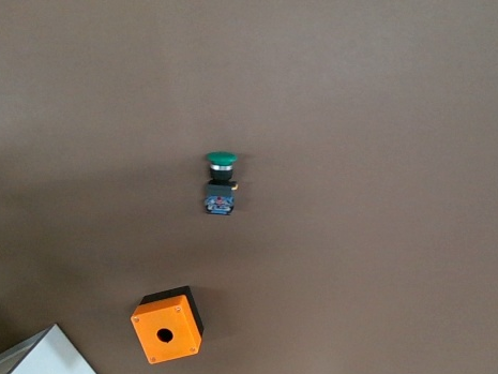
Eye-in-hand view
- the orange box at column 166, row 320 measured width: 8.6 centimetres.
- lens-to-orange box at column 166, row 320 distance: 55.5 centimetres.
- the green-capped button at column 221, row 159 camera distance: 52.7 centimetres.
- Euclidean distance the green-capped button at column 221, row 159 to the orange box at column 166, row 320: 22.6 centimetres.
